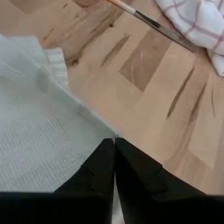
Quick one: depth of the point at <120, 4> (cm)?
About 37.2 cm.
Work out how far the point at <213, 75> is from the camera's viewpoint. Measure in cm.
About 41.2 cm.
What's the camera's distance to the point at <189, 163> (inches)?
About 11.2 in.
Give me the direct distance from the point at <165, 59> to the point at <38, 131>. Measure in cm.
About 26.3 cm.
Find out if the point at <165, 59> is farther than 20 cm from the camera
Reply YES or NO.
YES.
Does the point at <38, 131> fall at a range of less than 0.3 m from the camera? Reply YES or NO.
YES.
